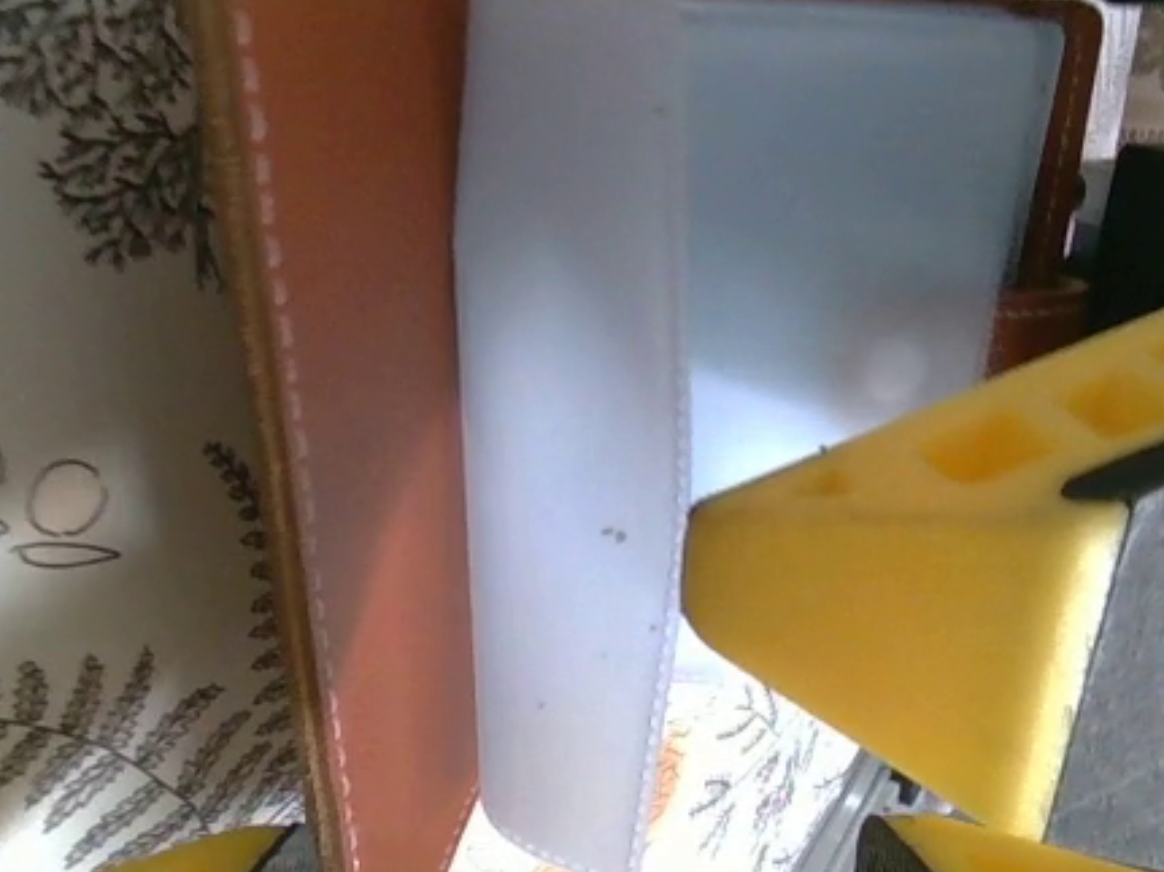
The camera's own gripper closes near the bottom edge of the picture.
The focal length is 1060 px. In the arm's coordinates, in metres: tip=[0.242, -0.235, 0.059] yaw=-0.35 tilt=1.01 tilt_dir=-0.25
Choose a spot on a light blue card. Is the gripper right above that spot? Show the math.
Light blue card: pixel (862, 211)
Where the gripper would land: (400, 782)
Offset right in the image ≈ 0.082 m
Offset up in the image ≈ 0.047 m
Image right, in the arm's axes = (cos(yaw), sin(yaw)) = (cos(-0.35), sin(-0.35)) = (0.939, -0.343)
Image up, in the arm's axes = (-sin(yaw), cos(yaw)) = (0.343, 0.939)
Move = offset right · image right + offset up · image up = 0.082 · (0.939, -0.343) + 0.047 · (0.343, 0.939) = (0.093, 0.016) m
Goal = tip + move = (0.242, -0.235) + (0.093, 0.016) = (0.335, -0.219) m
Length of the move = √(0.093² + 0.016²) = 0.094 m
Lined up (within 0.02 m)? 0.094 ≥ 0.02, so no
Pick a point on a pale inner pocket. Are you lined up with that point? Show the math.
Pale inner pocket: pixel (565, 454)
Where the gripper would land: (400, 782)
Offset right in the image ≈ 0.020 m
Offset up in the image ≈ 0.030 m
Image right, in the arm's axes = (cos(yaw), sin(yaw)) = (cos(-0.35), sin(-0.35)) = (0.939, -0.343)
Image up, in the arm's axes = (-sin(yaw), cos(yaw)) = (0.343, 0.939)
Move = offset right · image right + offset up · image up = 0.020 · (0.939, -0.343) + 0.030 · (0.343, 0.939) = (0.029, 0.021) m
Goal = tip + move = (0.242, -0.235) + (0.029, 0.021) = (0.271, -0.214) m
Length of the move = √(0.029² + 0.021²) = 0.036 m
Lined up (within 0.02 m)? 0.036 ≥ 0.02, so no
